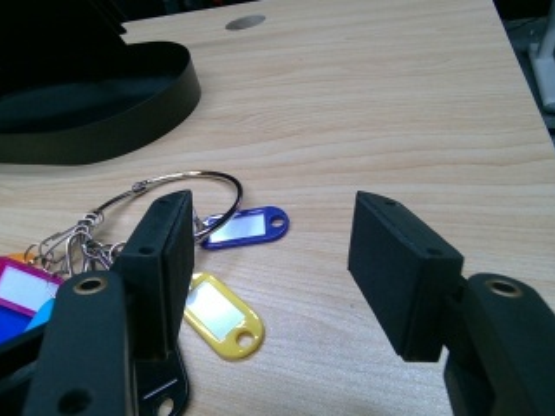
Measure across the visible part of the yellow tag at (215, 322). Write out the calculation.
Physical size ≈ 2.1 cm
Opposite edges: (202, 336), (240, 298)
Size in the image = √((240 - 202)² + (336 - 298)²) = 54 px
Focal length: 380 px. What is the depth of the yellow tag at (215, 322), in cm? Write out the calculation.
Distance from the camera = focal length · physical size / size in the image = 380 · 2.1 / 54 = 14.8 cm
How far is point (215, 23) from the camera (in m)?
0.469
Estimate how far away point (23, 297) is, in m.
0.173
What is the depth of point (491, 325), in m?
0.061
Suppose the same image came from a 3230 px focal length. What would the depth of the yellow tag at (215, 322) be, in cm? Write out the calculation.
Distance from the camera = focal length · physical size / size in the image = 3230 · 2.1 / 54 = 125.6 cm
